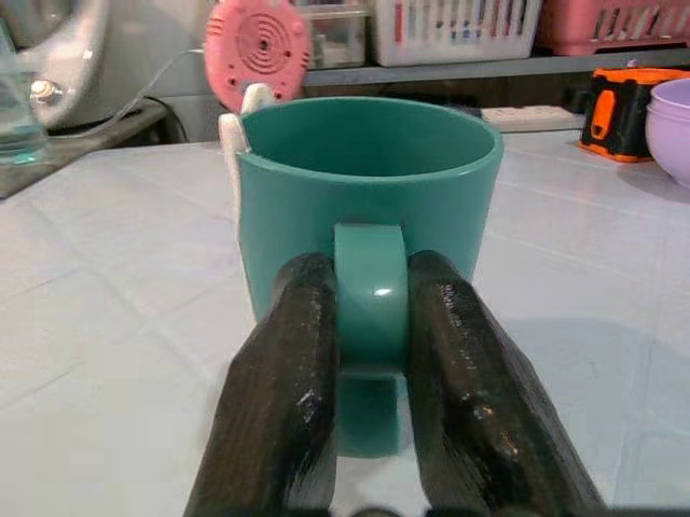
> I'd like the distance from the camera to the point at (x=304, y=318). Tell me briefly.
The distance between the lens and the point at (x=304, y=318) is 2.6 inches.
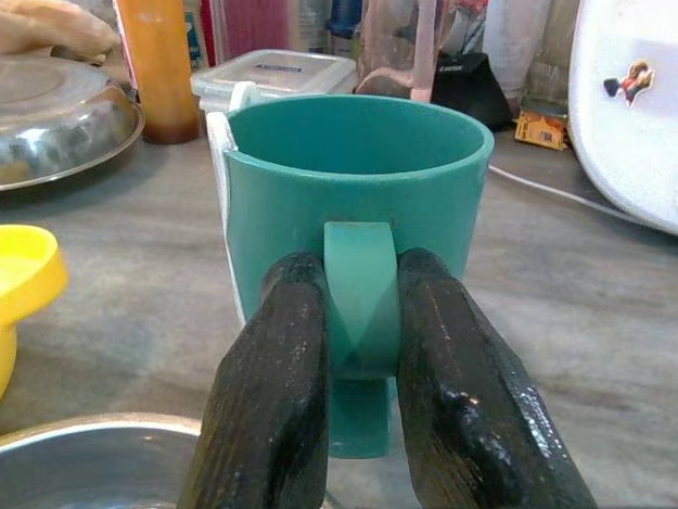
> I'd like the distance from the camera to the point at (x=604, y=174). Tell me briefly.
The distance between the lens and the point at (x=604, y=174) is 10.9 inches.
